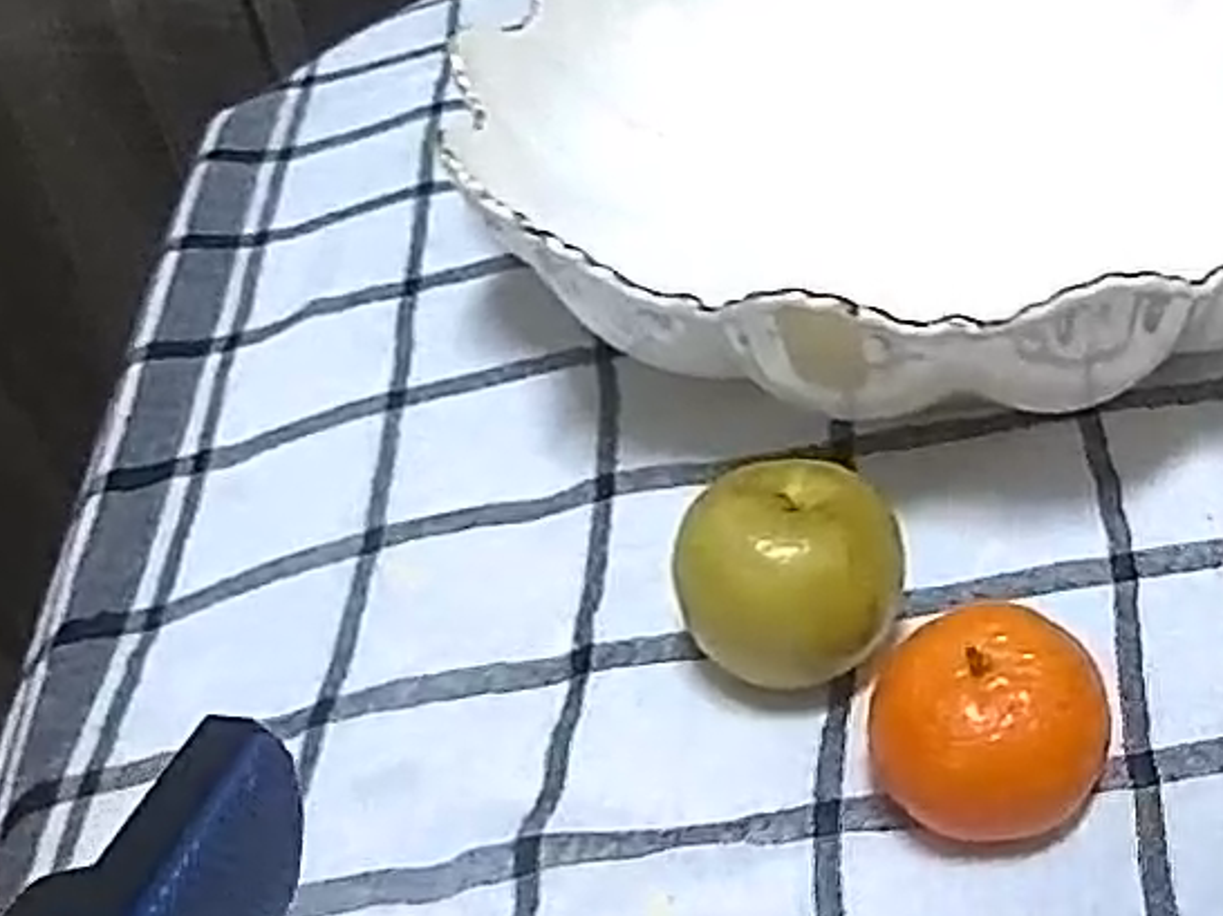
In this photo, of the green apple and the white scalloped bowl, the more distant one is the white scalloped bowl.
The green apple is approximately 4.6 cm in width.
